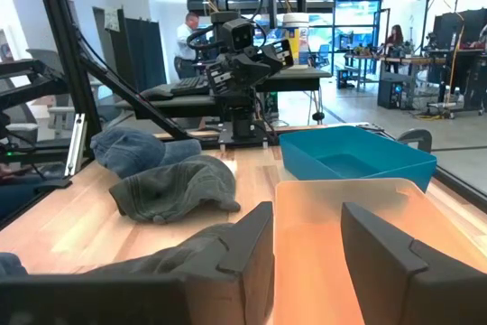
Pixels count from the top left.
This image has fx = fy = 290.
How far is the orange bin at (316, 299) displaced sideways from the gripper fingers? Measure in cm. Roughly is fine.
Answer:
Should be 2 centimeters right.
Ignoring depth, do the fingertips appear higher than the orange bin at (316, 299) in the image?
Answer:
Yes.
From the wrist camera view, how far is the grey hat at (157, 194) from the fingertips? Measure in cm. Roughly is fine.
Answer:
41 centimeters from the fingertips.
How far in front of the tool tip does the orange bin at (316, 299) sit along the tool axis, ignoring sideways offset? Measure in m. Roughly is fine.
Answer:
Estimated 0.13 meters.
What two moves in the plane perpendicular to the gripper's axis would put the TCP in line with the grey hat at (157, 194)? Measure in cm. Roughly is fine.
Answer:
Move 21 centimeters left and 15 centimeters down.
